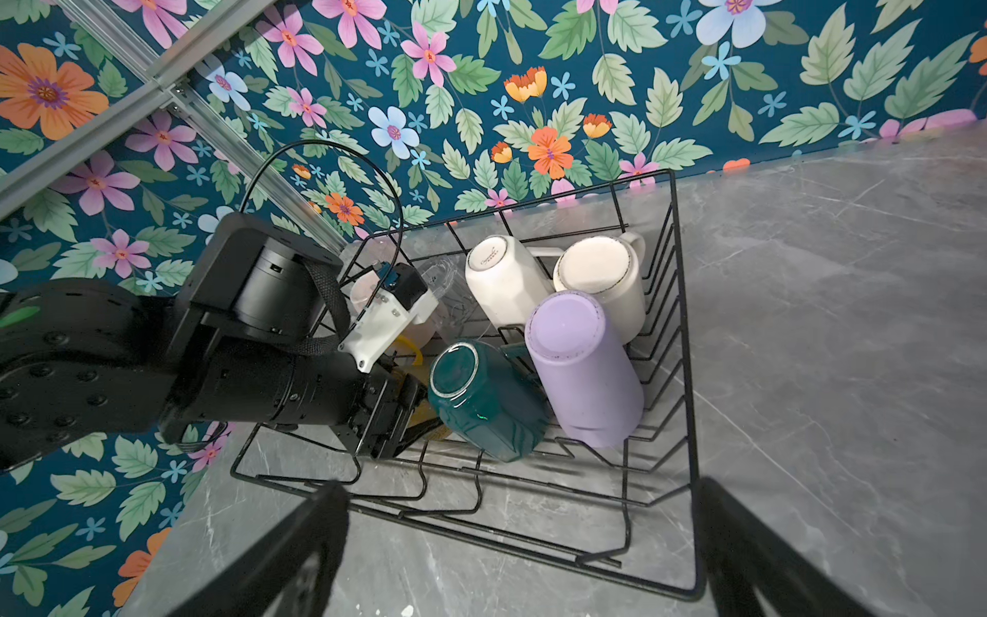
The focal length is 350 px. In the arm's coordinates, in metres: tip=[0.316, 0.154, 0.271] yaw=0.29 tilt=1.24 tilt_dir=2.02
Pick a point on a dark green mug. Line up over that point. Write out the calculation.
Dark green mug: at (481, 405)
Going straight down, the gripper lands at: (653, 590)
Gap right in the image ≈ -0.087 m
Gap up in the image ≈ 0.102 m
Image right, in the arm's axes = (cos(yaw), sin(yaw)) = (cos(0.29), sin(0.29)) = (0.958, 0.286)
Image up, in the arm's axes = (-sin(yaw), cos(yaw)) = (-0.286, 0.958)
Move = gap right × image right + gap up × image up = -0.087 × (0.958, 0.286) + 0.102 × (-0.286, 0.958) = (-0.113, 0.073) m
Goal = tip + move = (0.316, 0.154) + (-0.113, 0.073) = (0.203, 0.227) m
Distance to move = √((-0.113)² + 0.073²) = 0.135 m
Lined up before the move (within 0.02 m)? 0.135 ≥ 0.02, so no
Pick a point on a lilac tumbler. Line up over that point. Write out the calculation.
Lilac tumbler: at (582, 368)
Going straight down, the gripper lands at: (653, 590)
Gap right in the image ≈ 0.001 m
Gap up in the image ≈ 0.102 m
Image right, in the arm's axes = (cos(yaw), sin(yaw)) = (cos(0.29), sin(0.29)) = (0.958, 0.286)
Image up, in the arm's axes = (-sin(yaw), cos(yaw)) = (-0.286, 0.958)
Move = gap right × image right + gap up × image up = 0.001 × (0.958, 0.286) + 0.102 × (-0.286, 0.958) = (-0.028, 0.098) m
Goal = tip + move = (0.316, 0.154) + (-0.028, 0.098) = (0.288, 0.252) m
Distance to move = √((-0.028)² + 0.098²) = 0.102 m
Lined up before the move (within 0.02 m)? 0.102 ≥ 0.02, so no
